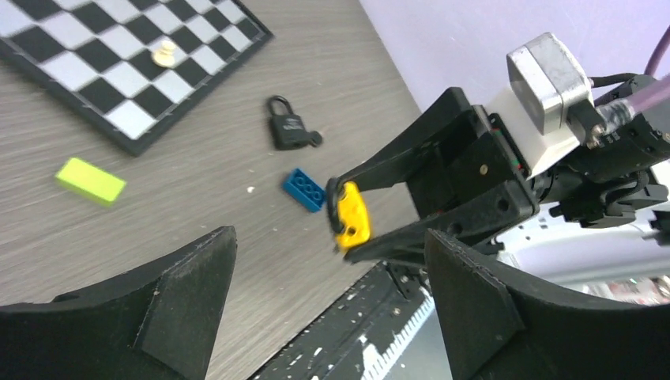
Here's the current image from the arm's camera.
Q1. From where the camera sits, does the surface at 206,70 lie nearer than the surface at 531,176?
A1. no

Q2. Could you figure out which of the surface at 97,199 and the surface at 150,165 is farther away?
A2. surface at 150,165

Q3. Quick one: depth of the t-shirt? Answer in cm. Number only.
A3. can't see any t-shirt

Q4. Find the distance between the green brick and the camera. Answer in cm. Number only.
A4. 32.5

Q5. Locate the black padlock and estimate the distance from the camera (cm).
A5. 288,127, 50.6cm

